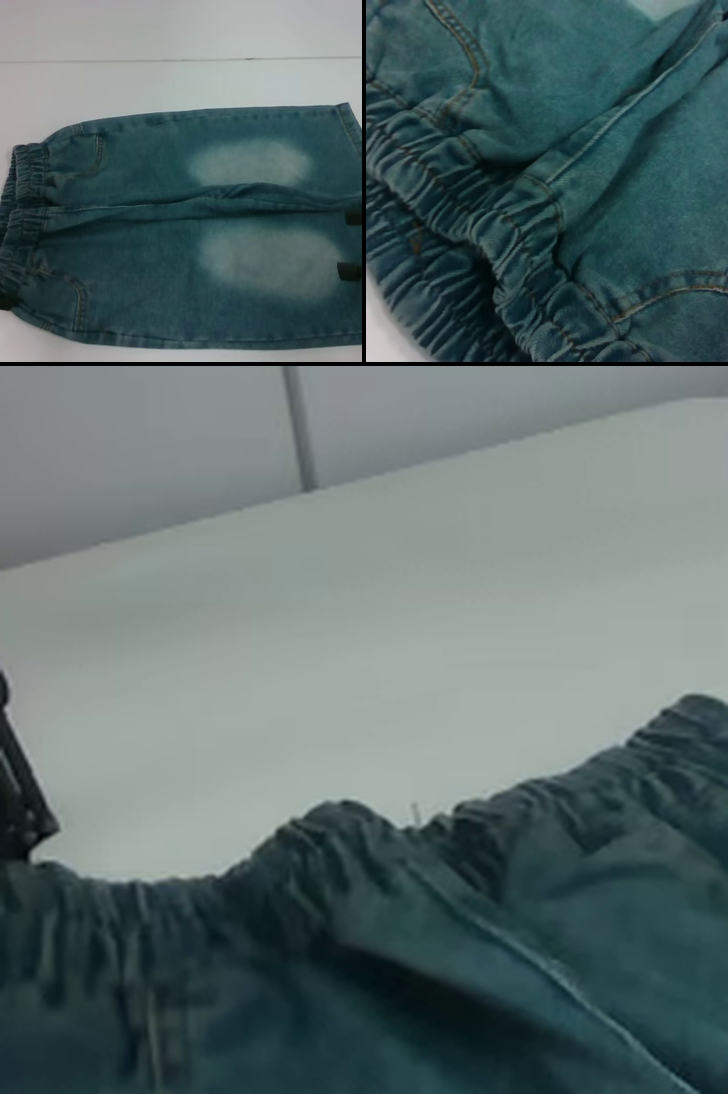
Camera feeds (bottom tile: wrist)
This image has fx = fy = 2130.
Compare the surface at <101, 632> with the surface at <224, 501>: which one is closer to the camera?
surface at <101, 632>
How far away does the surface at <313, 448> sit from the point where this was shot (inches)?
37.5
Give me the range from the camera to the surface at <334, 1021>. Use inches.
20.9
